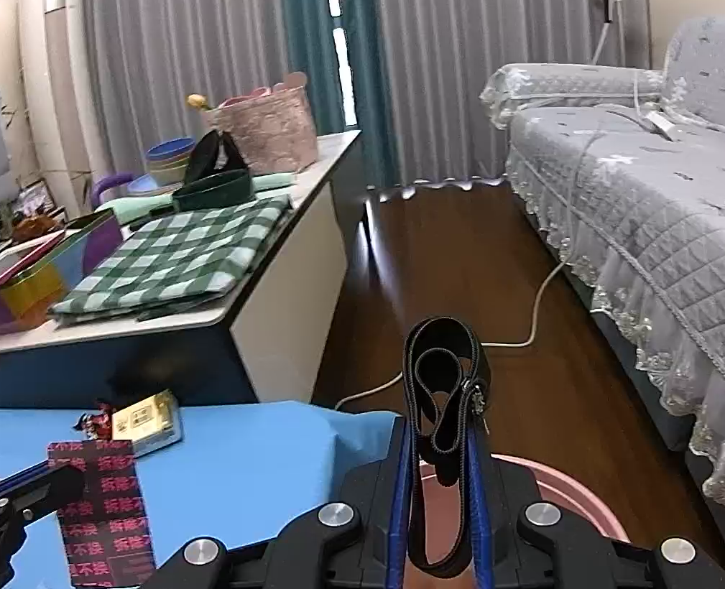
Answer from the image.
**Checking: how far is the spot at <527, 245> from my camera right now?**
About 1.37 meters

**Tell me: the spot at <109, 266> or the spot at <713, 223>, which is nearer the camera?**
The spot at <713, 223>

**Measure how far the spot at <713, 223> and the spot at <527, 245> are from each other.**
About 0.99 meters

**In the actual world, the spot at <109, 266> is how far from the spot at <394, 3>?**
About 1.87 meters

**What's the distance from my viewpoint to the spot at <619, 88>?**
About 1.33 meters

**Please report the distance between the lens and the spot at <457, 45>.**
About 1.82 meters

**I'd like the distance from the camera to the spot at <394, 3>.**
About 1.76 meters

